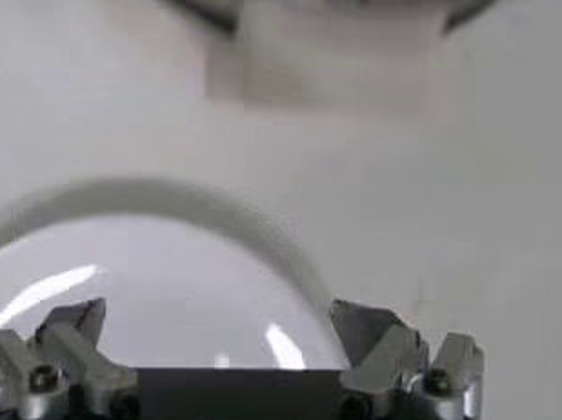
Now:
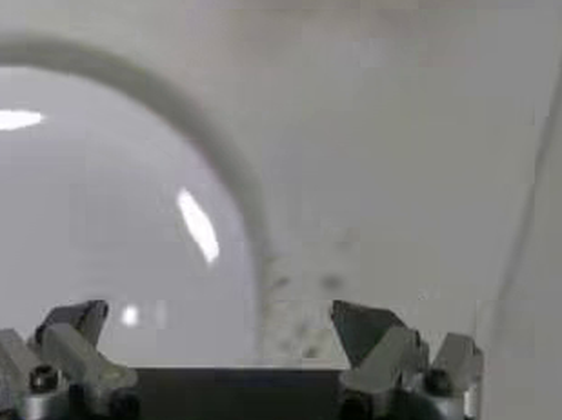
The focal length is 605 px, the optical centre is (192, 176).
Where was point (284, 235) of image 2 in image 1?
hidden
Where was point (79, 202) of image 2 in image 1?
[157, 326]
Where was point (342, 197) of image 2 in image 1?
[409, 259]
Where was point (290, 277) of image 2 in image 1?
hidden
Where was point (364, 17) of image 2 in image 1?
[388, 82]
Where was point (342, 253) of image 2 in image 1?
[422, 314]
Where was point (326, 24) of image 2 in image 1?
[352, 99]
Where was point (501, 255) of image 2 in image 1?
out of view
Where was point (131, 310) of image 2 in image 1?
hidden
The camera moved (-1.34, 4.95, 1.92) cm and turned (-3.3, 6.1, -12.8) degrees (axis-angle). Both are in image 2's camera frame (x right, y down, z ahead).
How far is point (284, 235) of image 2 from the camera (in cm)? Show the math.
Match in image 1: hidden, so can't triangulate
Depth ≈ 43.5 cm
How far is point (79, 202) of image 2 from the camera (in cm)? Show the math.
Match in image 1: (157, 326)
Lens distortion: small
Corrected for the turn = (157, 326) rotated by (3.3, -6.1, 12.8) degrees = (64, 273)
Disparity in y = 273 - 202 = 71 px
Pixels from centre = 273 - 176 = 97 px
Depth = (focal length × move down - pixels from centre × move ahead) / disparity = (605 × 4.95 - 97 × 1.92) / 71 = (2994.75 - 186.24) / 71 = 2808.51 / 71 = 39.6 cm
